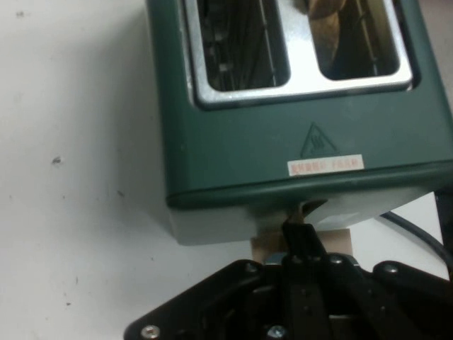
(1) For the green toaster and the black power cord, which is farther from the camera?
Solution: The black power cord.
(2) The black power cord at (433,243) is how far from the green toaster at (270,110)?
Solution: About 22.7 cm.
